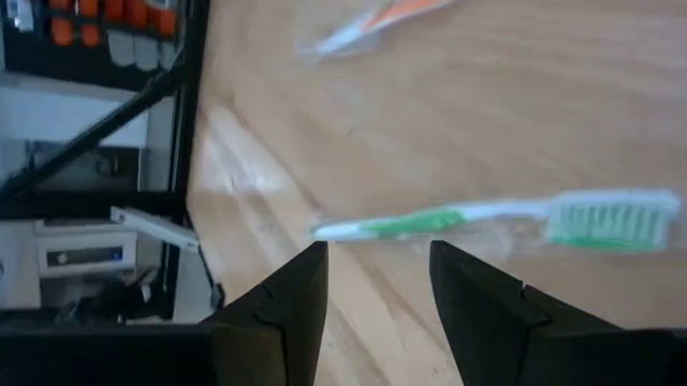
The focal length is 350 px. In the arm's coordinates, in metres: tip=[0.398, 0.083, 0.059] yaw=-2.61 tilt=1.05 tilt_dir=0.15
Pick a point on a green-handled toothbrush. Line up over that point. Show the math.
Green-handled toothbrush: pixel (438, 220)
Where the gripper would land: (488, 239)
Offset right in the picture ≈ -0.025 m
Offset up in the picture ≈ 0.005 m
Picture right, in the arm's axes = (cos(yaw), sin(yaw)) = (cos(-2.61), sin(-2.61)) = (-0.862, -0.507)
Picture up, in the arm's axes = (-sin(yaw), cos(yaw)) = (0.507, -0.862)
Move = offset right × picture right + offset up × picture up = -0.025 × (-0.862, -0.507) + 0.005 × (0.507, -0.862) = (0.024, 0.008) m
New position = tip + move = (0.398, 0.083) + (0.024, 0.008) = (0.422, 0.091) m
Length of the move = √(0.024² + 0.008²) = 0.025 m
Lined up to begin with (within 0.02 m)? 0.025 ≥ 0.02, so no
